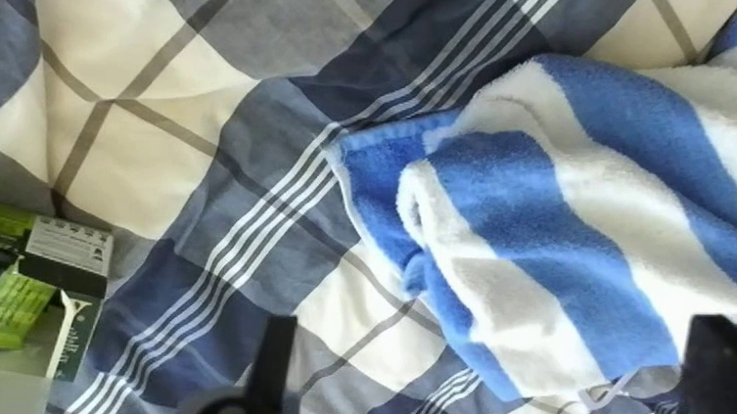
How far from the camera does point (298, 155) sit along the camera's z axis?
52.5cm

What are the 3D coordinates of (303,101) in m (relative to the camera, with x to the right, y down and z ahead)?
(-0.044, -0.072, 0.497)

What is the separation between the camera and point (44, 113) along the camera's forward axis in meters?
0.450

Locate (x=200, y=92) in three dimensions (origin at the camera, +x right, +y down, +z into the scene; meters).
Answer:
(-0.111, -0.075, 0.475)

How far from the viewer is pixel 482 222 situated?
0.489m

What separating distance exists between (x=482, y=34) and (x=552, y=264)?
173mm

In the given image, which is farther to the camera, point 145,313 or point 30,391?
point 145,313

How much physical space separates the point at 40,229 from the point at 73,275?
1.75 inches

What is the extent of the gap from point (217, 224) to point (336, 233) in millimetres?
97

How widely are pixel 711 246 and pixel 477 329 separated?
183mm

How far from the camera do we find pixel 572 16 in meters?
0.506

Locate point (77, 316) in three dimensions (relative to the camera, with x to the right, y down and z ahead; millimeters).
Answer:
(-178, 67, 434)

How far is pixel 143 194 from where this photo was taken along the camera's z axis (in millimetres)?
507

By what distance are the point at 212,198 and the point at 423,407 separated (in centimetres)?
36.8

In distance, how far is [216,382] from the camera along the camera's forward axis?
65.7 cm

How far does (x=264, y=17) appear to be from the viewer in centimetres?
44.7

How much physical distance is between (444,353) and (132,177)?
355 millimetres

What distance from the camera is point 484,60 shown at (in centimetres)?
50.0

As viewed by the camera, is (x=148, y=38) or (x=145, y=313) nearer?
(x=148, y=38)

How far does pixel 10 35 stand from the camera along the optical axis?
1.342 ft
